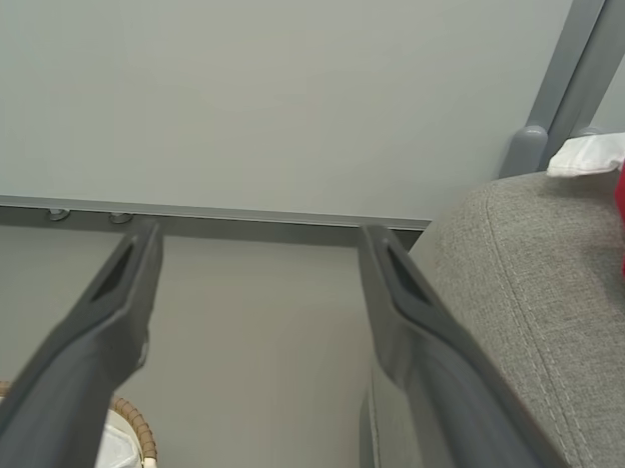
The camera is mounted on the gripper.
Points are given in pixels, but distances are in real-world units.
As the crow flies, the spot at (595, 280) to the spot at (286, 245) is 20.5 in.
Of the spot at (286, 245) and the spot at (540, 135), nearest the camera position is the spot at (540, 135).
Looking through the camera, the spot at (385, 164) is about 25.6 in away.
The real-world distance between the spot at (425, 143) and the spot at (385, 164) is approximately 2.2 in.
Looking at the spot at (488, 42) and the spot at (380, 427), what sits nearer the lens is the spot at (380, 427).
